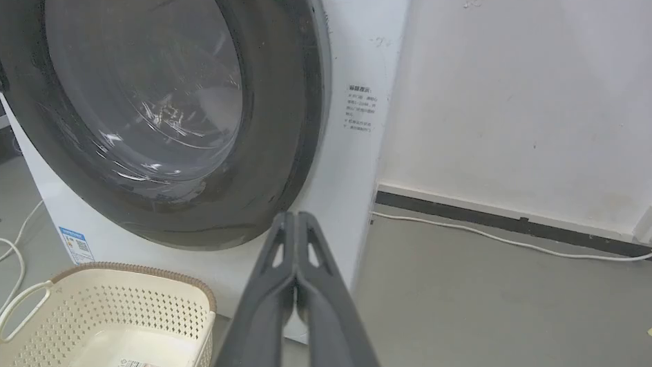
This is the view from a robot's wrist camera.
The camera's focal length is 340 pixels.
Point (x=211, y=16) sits 379 mm from the camera.
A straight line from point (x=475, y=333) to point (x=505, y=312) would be 101 mm long.
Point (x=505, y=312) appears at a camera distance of 740 mm.
